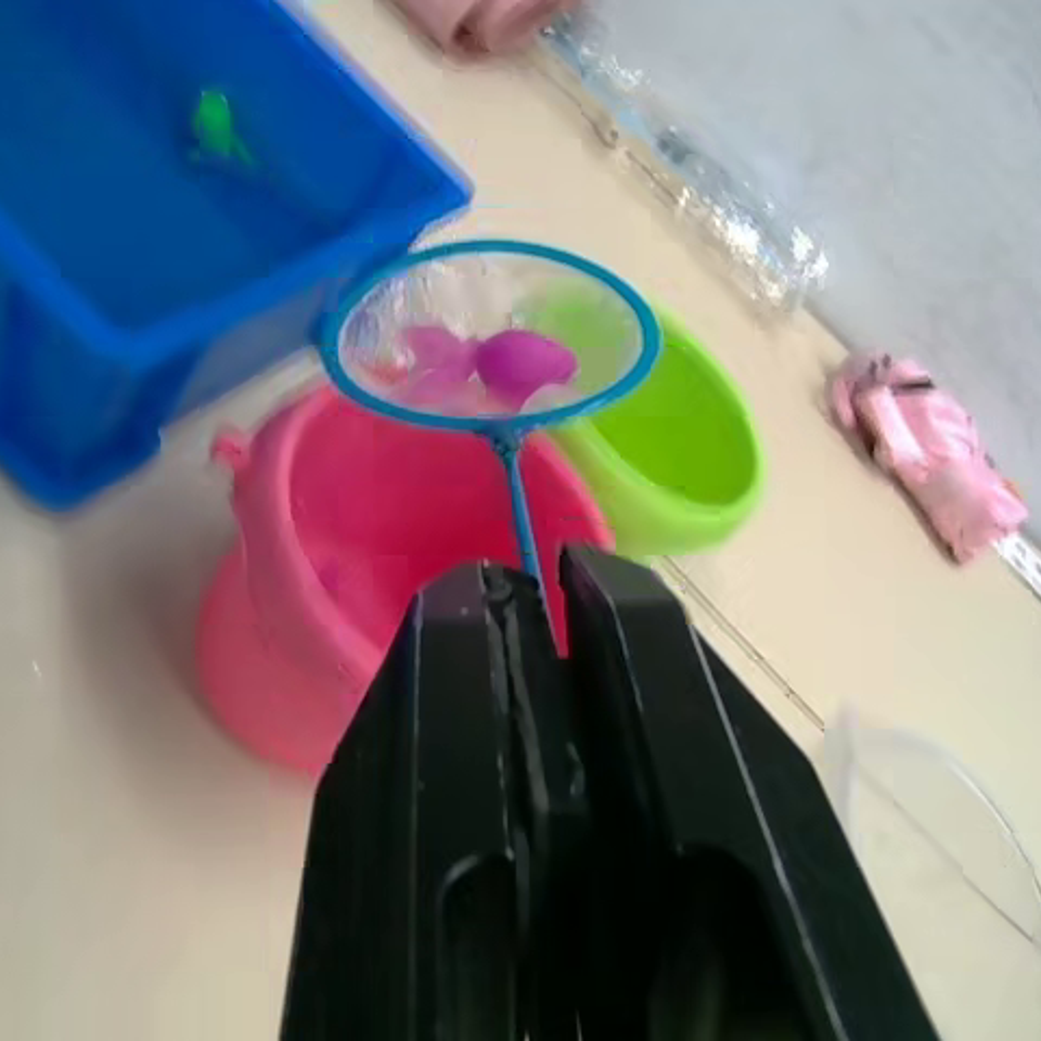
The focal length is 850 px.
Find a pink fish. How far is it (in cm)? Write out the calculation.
Position in the image: (525, 365)
Edge pixels: (487, 382), (557, 343)
Apparent size = sqrt((557 - 487)^2 + (382 - 343)^2) = 80 px
Actual size: about 1.8 cm
Distance = focal length * actual size / apparent size = 850 * 1.8 / 80 = 19.1 cm
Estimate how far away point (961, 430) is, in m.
0.696
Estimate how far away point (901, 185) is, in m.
0.707
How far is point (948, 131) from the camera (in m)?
0.674
